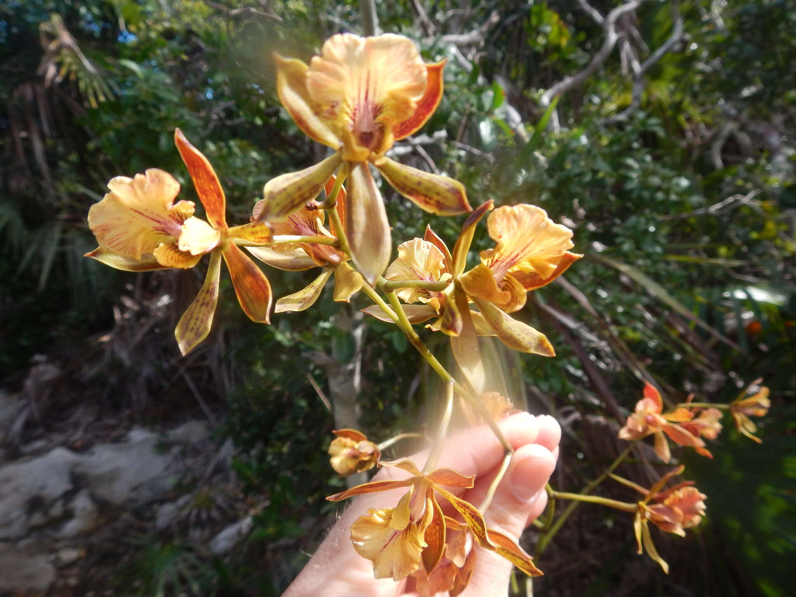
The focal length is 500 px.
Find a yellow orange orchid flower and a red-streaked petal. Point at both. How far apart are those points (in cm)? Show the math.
Yellow orange orchid flower: at (361, 134), depth ≈ 12.9 cm
Red-streaked petal: at (368, 225), depth ≈ 12.2 cm
Difference in the image plane ≈ 2.4 cm
Depth difference = 12.9 - 12.2 = 0.7 cm
Straight-line distance = √(difference in the image plane² + depth difference²) = √(2.4² + 0.7²) = 2.5 cm
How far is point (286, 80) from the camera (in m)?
0.12
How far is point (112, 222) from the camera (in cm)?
13.7
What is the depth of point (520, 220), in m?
0.14
